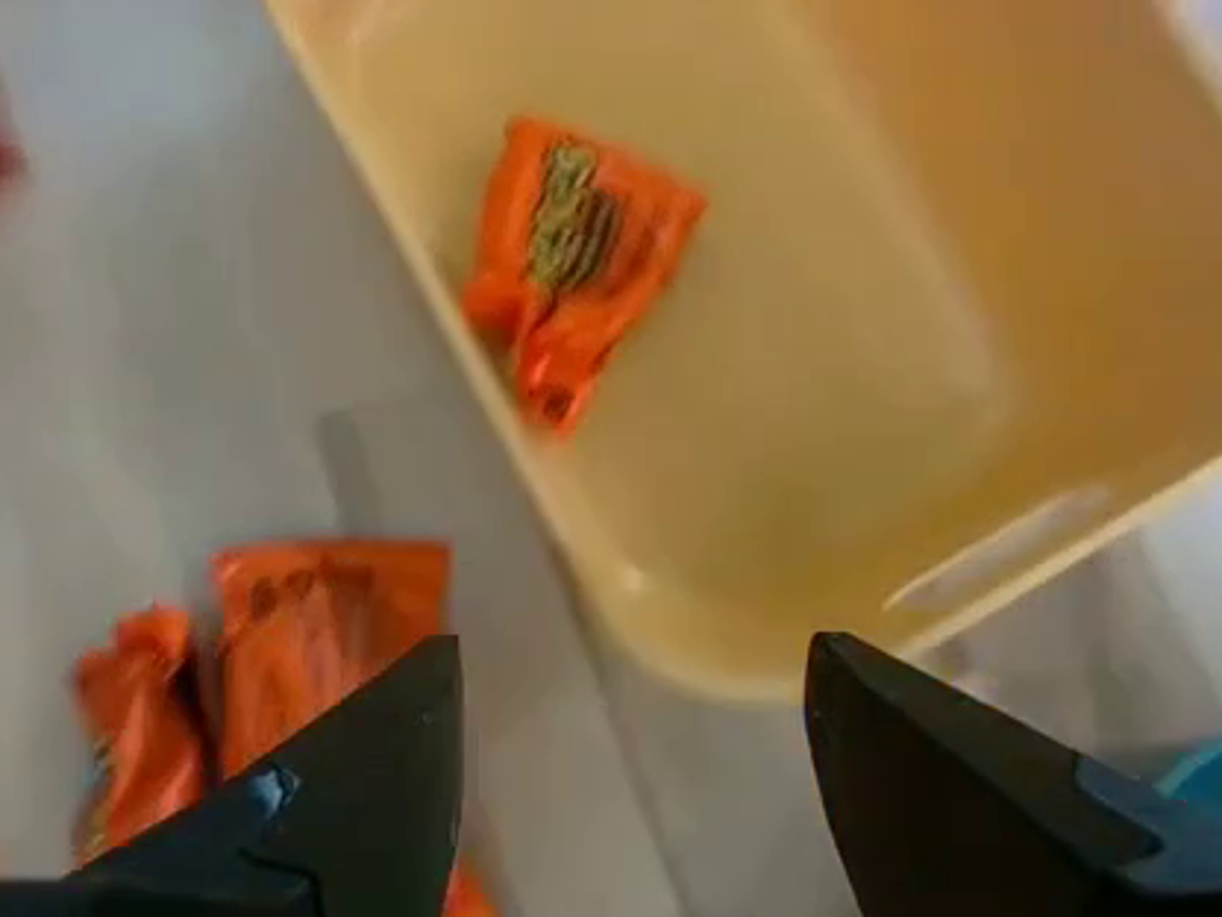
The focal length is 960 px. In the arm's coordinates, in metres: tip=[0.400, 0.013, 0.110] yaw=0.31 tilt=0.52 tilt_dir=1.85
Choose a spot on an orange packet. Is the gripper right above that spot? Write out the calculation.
Orange packet: at (571, 251)
Where the gripper would land: (607, 684)
Offset right in the picture: about -0.009 m
Offset up in the picture: about 0.097 m
Picture right, in the arm's axes = (cos(yaw), sin(yaw)) = (cos(0.31), sin(0.31)) = (0.952, 0.305)
Picture up, in the arm's axes = (-sin(yaw), cos(yaw)) = (-0.305, 0.952)
Move = offset right * picture right + offset up * picture up = -0.009 * (0.952, 0.305) + 0.097 * (-0.305, 0.952) = (-0.038, 0.090) m
New position = tip + move = (0.400, 0.013) + (-0.038, 0.090) = (0.362, 0.103) m
Length of the move = sqrt((-0.038)^2 + 0.090^2) = 0.098 m
Lined up (within 0.02 m)? 0.098 >= 0.02, so no
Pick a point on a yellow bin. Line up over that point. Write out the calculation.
Yellow bin: at (1047, 324)
Where the gripper would land: (607, 684)
Offset right in the picture: about 0.101 m
Offset up in the picture: about 0.082 m
Picture right, in the arm's axes = (cos(yaw), sin(yaw)) = (cos(0.31), sin(0.31)) = (0.952, 0.305)
Picture up, in the arm's axes = (-sin(yaw), cos(yaw)) = (-0.305, 0.952)
Move = offset right * picture right + offset up * picture up = 0.101 * (0.952, 0.305) + 0.082 * (-0.305, 0.952) = (0.071, 0.109) m
New position = tip + move = (0.400, 0.013) + (0.071, 0.109) = (0.471, 0.122) m
Length of the move = sqrt(0.071^2 + 0.109^2) = 0.130 m
Already lined up (within 0.02 m)? 0.130 >= 0.02, so no
